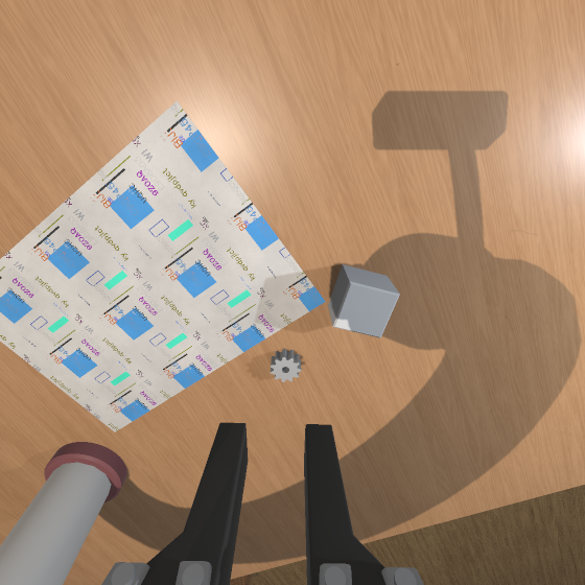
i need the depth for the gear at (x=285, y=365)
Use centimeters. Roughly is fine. Estimated at 34 cm.
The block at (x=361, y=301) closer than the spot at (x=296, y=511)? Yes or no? Yes
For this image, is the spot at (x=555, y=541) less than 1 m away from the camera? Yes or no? No
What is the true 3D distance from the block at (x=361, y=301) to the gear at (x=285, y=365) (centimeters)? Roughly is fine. It's about 11 cm.
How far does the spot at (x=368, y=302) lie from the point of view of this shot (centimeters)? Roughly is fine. The spot at (x=368, y=302) sits about 28 cm away.
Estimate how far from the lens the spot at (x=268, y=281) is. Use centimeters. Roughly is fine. Around 32 cm.
